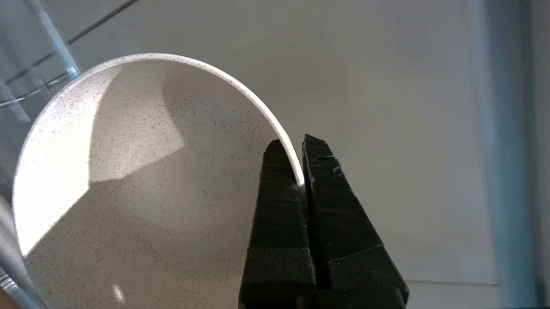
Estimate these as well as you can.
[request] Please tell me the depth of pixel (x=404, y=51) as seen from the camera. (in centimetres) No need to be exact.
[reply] 19 centimetres.
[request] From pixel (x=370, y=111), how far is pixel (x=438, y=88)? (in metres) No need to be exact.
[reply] 0.05 metres.
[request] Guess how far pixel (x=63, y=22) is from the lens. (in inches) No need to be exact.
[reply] 11 inches.
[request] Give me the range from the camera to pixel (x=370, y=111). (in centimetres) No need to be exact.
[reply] 22 centimetres.
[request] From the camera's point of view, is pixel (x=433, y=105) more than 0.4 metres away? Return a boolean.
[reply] False
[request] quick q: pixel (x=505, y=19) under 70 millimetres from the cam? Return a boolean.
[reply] False
